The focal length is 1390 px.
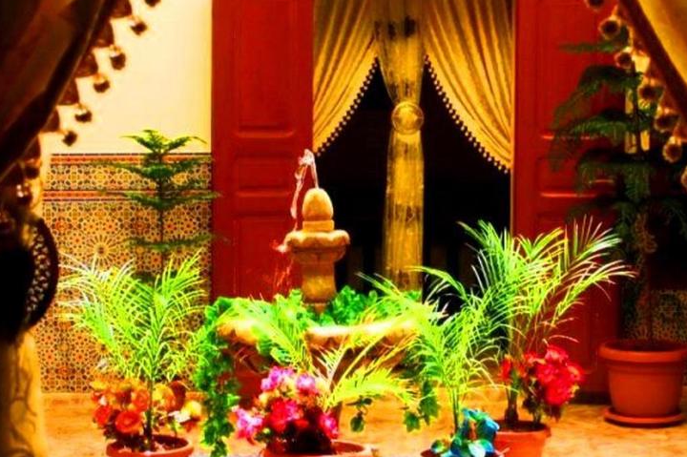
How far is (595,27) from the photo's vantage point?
6.85m

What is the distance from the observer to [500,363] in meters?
4.48

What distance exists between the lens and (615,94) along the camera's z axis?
22.0ft

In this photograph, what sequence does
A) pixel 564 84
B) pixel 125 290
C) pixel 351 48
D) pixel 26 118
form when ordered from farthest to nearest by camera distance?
pixel 351 48 → pixel 564 84 → pixel 125 290 → pixel 26 118

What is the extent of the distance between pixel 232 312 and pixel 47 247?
6.95ft

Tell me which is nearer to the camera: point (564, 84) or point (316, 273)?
point (316, 273)

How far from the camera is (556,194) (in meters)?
6.83

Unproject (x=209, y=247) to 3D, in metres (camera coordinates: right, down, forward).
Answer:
(-0.67, 0.10, 6.91)

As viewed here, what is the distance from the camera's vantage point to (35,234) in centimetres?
227

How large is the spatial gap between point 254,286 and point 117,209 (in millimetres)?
797

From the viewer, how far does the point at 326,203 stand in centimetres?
468

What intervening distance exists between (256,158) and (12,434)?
15.4 ft

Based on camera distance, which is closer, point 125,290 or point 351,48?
point 125,290

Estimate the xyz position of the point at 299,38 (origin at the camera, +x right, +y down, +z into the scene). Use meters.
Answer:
(-0.22, -0.93, 6.83)

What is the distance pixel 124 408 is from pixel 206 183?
2.91 m

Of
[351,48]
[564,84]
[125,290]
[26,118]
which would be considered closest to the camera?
[26,118]

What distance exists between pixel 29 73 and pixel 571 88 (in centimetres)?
510

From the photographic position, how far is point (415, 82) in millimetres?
8178

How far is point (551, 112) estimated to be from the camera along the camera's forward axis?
6815 millimetres

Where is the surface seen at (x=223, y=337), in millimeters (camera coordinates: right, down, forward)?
(-380, 345, 4408)

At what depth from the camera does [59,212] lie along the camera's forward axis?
22.8 feet

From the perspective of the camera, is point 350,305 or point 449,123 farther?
point 449,123

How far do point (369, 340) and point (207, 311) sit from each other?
1.70 feet
